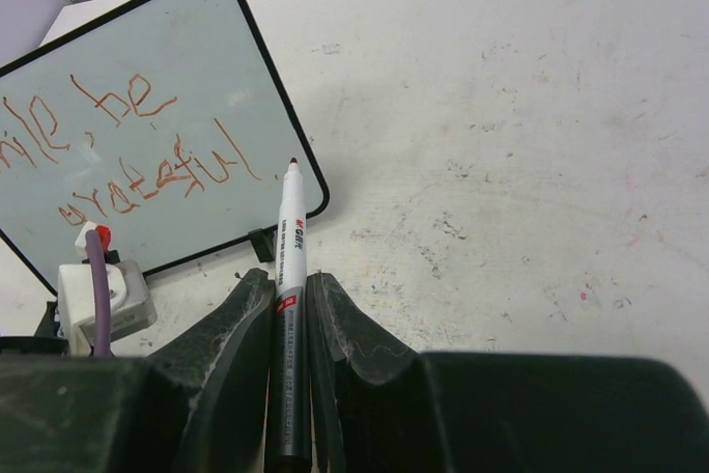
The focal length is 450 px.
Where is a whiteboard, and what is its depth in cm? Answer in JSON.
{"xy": [132, 133], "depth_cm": 36.1}
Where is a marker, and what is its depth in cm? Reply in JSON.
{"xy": [287, 425], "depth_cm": 9.5}
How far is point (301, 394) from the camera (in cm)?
10.1
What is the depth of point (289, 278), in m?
0.13
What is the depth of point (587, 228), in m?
0.33
